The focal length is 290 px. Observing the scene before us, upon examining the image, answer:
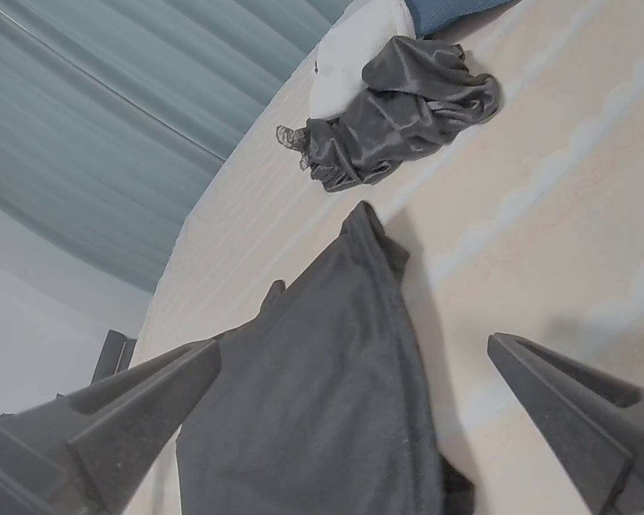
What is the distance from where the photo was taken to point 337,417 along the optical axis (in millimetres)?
166

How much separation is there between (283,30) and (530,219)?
1.510m

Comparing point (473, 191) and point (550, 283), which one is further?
point (473, 191)

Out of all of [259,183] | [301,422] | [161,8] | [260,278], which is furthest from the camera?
[161,8]

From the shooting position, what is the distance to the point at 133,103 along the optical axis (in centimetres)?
134.7

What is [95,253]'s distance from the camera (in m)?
2.164

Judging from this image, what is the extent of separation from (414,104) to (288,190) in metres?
0.273

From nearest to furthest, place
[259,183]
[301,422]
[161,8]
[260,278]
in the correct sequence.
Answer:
[301,422]
[260,278]
[259,183]
[161,8]

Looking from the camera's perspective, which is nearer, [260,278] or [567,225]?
[567,225]

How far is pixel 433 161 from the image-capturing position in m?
0.204

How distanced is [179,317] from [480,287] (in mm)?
673

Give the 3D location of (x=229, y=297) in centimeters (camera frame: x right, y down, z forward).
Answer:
(-13.8, 6.3, 44.1)

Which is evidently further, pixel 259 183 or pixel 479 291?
pixel 259 183

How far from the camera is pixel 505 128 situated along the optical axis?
0.157 meters

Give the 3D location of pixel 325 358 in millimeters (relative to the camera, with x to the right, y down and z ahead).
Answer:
(2, 65, 191)

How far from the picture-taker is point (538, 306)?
11.3 centimetres

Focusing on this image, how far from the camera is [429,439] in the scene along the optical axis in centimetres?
12.7

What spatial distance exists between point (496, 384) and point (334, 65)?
0.299 m

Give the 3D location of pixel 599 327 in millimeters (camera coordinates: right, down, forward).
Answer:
(107, 33, 88)

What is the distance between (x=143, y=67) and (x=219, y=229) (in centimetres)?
123.8

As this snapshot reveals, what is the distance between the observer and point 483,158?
0.166 meters

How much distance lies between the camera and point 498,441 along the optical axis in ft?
0.346

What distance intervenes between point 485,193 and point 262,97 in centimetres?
154.4
